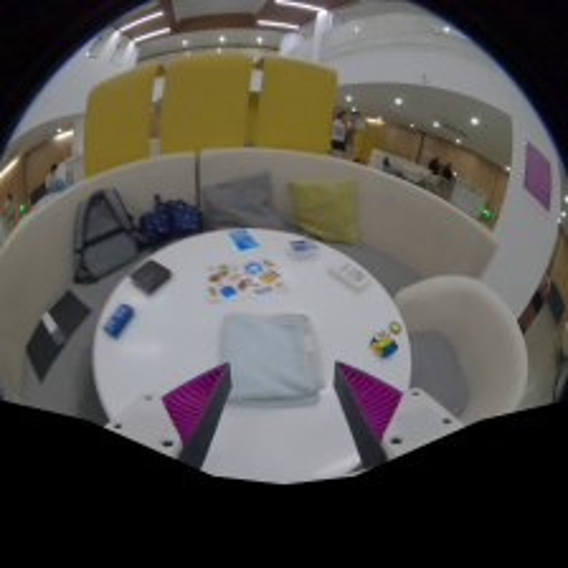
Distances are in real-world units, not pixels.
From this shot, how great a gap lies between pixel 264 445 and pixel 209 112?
1.542 metres

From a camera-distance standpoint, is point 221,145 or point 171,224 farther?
point 221,145

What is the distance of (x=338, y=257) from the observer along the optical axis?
0.740 meters

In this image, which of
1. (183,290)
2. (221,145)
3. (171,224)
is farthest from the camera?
(221,145)

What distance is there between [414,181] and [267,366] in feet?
22.289

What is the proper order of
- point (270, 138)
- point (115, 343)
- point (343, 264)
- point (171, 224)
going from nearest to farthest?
point (115, 343) < point (343, 264) < point (171, 224) < point (270, 138)

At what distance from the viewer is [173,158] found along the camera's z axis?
102.2 cm

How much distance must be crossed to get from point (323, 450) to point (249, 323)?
299mm

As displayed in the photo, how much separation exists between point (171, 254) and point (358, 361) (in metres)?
0.634

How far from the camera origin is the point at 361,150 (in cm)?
602.3

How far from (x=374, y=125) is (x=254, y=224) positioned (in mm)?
7815

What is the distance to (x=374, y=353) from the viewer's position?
465 millimetres

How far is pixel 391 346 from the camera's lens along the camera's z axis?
454 millimetres

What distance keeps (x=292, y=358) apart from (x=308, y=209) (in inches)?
41.43

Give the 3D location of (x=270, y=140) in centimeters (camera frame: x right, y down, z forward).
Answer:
(-9.6, -95.4, 126.5)

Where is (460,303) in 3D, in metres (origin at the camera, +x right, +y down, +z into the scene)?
(0.722, 0.082, 0.691)

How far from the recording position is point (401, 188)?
1096 millimetres

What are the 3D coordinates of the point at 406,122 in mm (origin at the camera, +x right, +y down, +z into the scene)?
(4201, -5490, 5118)

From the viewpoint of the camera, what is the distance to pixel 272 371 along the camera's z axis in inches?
15.48

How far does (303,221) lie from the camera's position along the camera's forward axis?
4.373 feet

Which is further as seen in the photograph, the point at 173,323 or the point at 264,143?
the point at 264,143

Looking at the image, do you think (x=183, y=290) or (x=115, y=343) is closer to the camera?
(x=115, y=343)

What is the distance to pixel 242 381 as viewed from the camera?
1.209 feet
